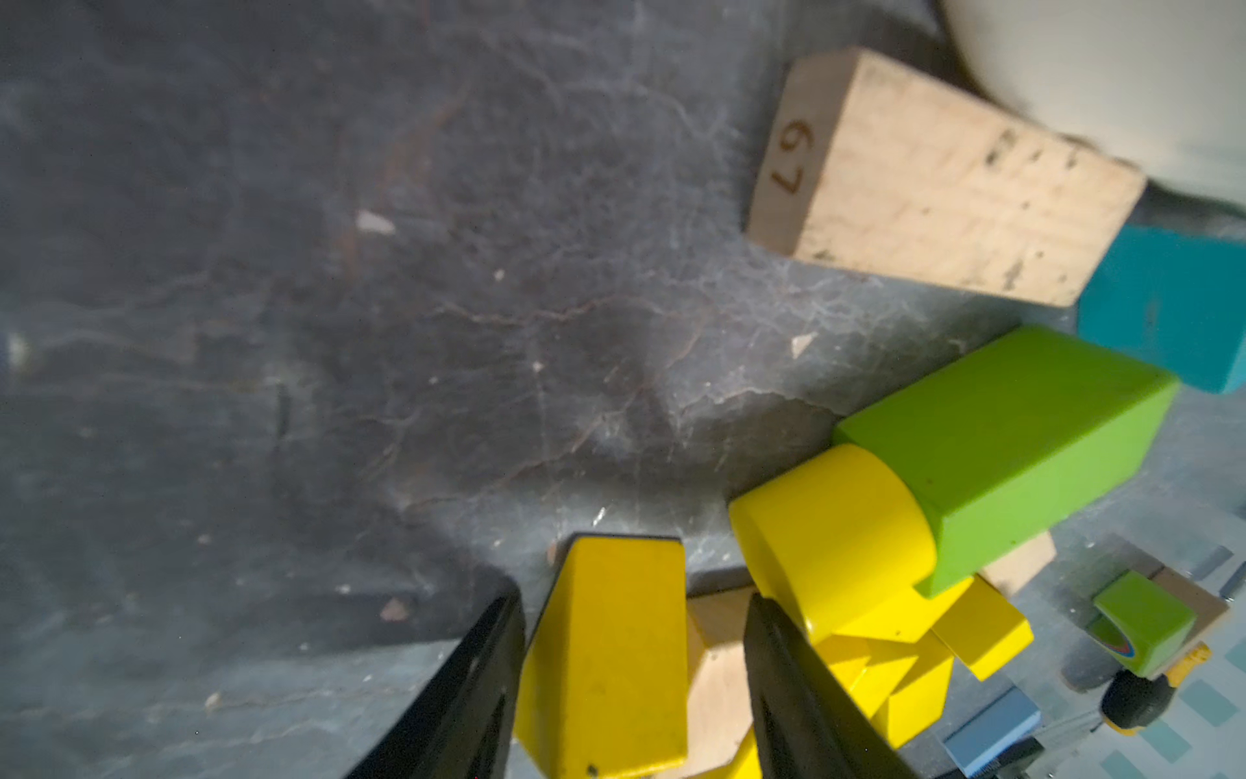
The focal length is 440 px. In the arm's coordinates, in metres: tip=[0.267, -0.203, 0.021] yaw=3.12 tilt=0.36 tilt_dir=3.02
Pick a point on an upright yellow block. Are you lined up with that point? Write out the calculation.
Upright yellow block: at (606, 641)
Going straight down, the gripper lands at: (628, 624)
Gap right in the image ≈ -0.006 m
Gap up in the image ≈ 0.004 m
Image right, in the arm's axes = (cos(yaw), sin(yaw)) = (cos(3.12), sin(3.12)) = (-1.000, 0.022)
Image up, in the arm's axes = (-sin(yaw), cos(yaw)) = (-0.022, -1.000)
Move = gap right × image right + gap up × image up = -0.006 × (-1.000, 0.022) + 0.004 × (-0.022, -1.000) = (0.006, -0.004) m
Target = tip + move = (0.267, -0.203) + (0.006, -0.004) = (0.273, -0.207) m
Length of the move = √(0.006² + (-0.004)²) = 0.007 m
Lined up (within 0.02 m)? 0.007 < 0.02, so yes
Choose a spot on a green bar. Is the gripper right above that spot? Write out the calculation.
Green bar: at (1011, 438)
Going straight down, the gripper lands at: (628, 624)
Gap right in the image ≈ 0.077 m
Gap up in the image ≈ 0.037 m
Image right, in the arm's axes = (cos(yaw), sin(yaw)) = (cos(3.12), sin(3.12)) = (-1.000, 0.022)
Image up, in the arm's axes = (-sin(yaw), cos(yaw)) = (-0.022, -1.000)
Move = gap right × image right + gap up × image up = 0.077 × (-1.000, 0.022) + 0.037 × (-0.022, -1.000) = (-0.078, -0.035) m
Target = tip + move = (0.267, -0.203) + (-0.078, -0.035) = (0.189, -0.238) m
Length of the move = √((-0.078)² + (-0.035)²) = 0.085 m
Lined up (within 0.02 m)? 0.085 ≥ 0.02, so no
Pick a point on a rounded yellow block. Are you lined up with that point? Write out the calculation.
Rounded yellow block: at (829, 540)
Going straight down, the gripper lands at: (628, 624)
Gap right in the image ≈ 0.040 m
Gap up in the image ≈ 0.021 m
Image right, in the arm's axes = (cos(yaw), sin(yaw)) = (cos(3.12), sin(3.12)) = (-1.000, 0.022)
Image up, in the arm's axes = (-sin(yaw), cos(yaw)) = (-0.022, -1.000)
Move = gap right × image right + gap up × image up = 0.040 × (-1.000, 0.022) + 0.021 × (-0.022, -1.000) = (-0.040, -0.020) m
Target = tip + move = (0.267, -0.203) + (-0.040, -0.020) = (0.227, -0.223) m
Length of the move = √((-0.040)² + (-0.020)²) = 0.045 m
Lined up (within 0.02 m)? 0.045 ≥ 0.02, so no
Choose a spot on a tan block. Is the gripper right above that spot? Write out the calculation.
Tan block: at (930, 189)
Going straight down, the gripper lands at: (628, 624)
Gap right in the image ≈ 0.046 m
Gap up in the image ≈ 0.082 m
Image right, in the arm's axes = (cos(yaw), sin(yaw)) = (cos(3.12), sin(3.12)) = (-1.000, 0.022)
Image up, in the arm's axes = (-sin(yaw), cos(yaw)) = (-0.022, -1.000)
Move = gap right × image right + gap up × image up = 0.046 × (-1.000, 0.022) + 0.082 × (-0.022, -1.000) = (-0.048, -0.081) m
Target = tip + move = (0.267, -0.203) + (-0.048, -0.081) = (0.219, -0.284) m
Length of the move = √((-0.048)² + (-0.081)²) = 0.094 m
Lined up (within 0.02 m)? 0.094 ≥ 0.02, so no
